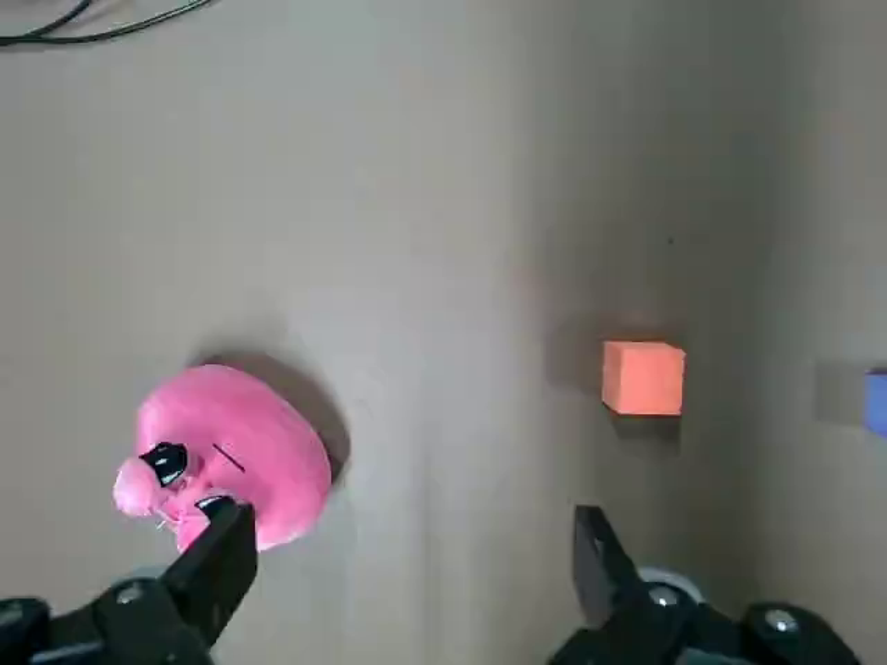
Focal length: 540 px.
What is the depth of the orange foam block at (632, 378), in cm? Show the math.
Actual size: about 7.8 cm
Opposite edges: (602, 377), (683, 380)
Size in pixels = sqrt((683 - 602)^2 + (380 - 377)^2) = 81 px
Depth = focal length * actual size / size in pixels = 540 * 7.8 / 81 = 52.0 cm
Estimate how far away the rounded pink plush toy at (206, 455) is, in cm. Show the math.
Actual size: about 19.3 cm
Opposite edges: (138, 410), (311, 526)
Size in pixels = sqrt((311 - 138)^2 + (526 - 410)^2) = 208 px
Depth = focal length * actual size / size in pixels = 540 * 19.3 / 208 = 50.1 cm
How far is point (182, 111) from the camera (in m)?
0.547
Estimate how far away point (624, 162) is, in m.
0.538
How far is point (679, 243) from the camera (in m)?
0.547
